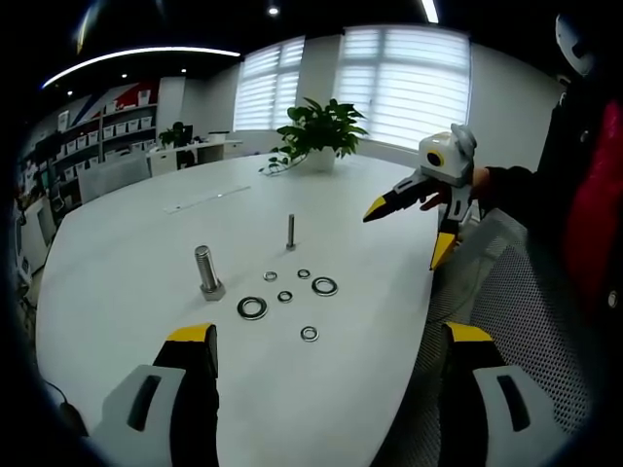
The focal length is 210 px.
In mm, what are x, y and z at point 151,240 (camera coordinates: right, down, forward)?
(-343, 4, 303)

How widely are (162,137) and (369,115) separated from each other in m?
2.838

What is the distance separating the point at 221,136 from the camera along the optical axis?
2729mm

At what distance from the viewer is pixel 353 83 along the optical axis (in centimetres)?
211.5

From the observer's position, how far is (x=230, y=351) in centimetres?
16.9

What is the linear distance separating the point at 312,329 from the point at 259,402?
10.1 cm

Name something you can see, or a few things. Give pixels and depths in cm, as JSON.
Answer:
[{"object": "large bolt", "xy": [204, 270], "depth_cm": 20.6}]

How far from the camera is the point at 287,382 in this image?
0.152 meters

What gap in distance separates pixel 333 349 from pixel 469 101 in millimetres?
2577

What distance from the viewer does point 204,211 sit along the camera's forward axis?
0.441 meters

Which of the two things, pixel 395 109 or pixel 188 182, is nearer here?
pixel 188 182

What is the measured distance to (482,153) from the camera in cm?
159.4

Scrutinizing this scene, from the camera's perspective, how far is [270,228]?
404 mm

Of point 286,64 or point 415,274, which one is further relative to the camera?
point 286,64

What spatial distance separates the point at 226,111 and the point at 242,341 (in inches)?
194.61

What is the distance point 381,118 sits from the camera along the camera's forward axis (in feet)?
7.070

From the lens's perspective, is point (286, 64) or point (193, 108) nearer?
point (286, 64)

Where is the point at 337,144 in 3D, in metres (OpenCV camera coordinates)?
(0.056, -0.418, 0.847)
